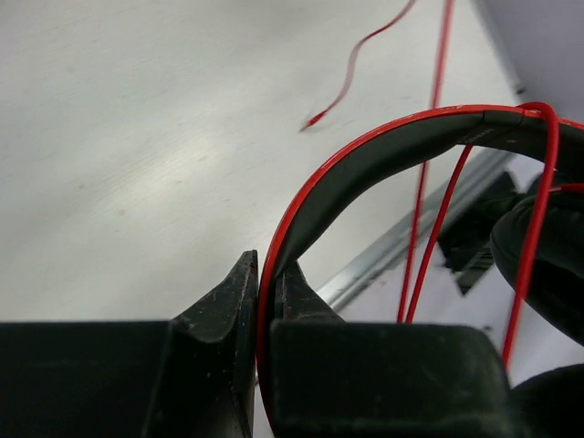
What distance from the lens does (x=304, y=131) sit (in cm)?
43.5

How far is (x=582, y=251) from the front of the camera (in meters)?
0.120

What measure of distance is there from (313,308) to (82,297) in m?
0.331

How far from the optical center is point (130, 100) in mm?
365

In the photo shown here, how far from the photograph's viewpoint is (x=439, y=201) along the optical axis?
509mm

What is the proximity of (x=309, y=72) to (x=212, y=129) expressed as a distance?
0.145 metres

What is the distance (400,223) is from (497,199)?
0.185 m

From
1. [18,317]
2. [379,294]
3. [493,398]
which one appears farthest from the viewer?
[379,294]

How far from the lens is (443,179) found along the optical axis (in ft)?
1.682

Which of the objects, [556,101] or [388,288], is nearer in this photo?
[388,288]

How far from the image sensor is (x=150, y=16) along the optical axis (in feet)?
1.226

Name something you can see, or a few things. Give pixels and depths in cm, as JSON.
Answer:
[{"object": "headband", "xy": [365, 155], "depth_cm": 12.4}]

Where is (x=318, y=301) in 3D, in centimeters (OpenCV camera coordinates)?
(0.9, 2.1, 9.4)

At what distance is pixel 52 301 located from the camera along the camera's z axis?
335 mm

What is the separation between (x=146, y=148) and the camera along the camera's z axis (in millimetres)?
369

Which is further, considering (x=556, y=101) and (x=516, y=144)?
(x=556, y=101)

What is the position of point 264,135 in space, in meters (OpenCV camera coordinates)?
(-0.024, -0.101, 0.417)

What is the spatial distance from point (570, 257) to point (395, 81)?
0.420 meters
